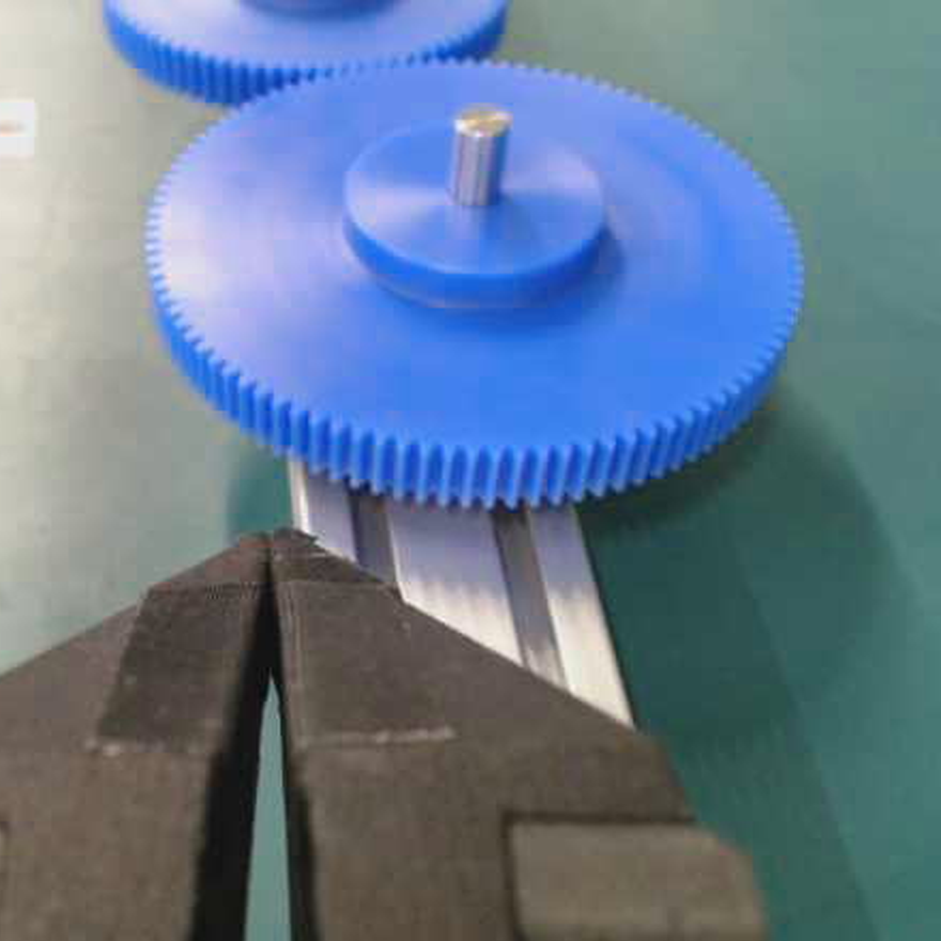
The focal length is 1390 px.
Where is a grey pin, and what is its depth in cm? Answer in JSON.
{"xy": [480, 152], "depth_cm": 30.7}
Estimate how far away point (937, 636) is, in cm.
31.2
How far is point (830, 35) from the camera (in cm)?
49.0
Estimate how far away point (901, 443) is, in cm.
35.3
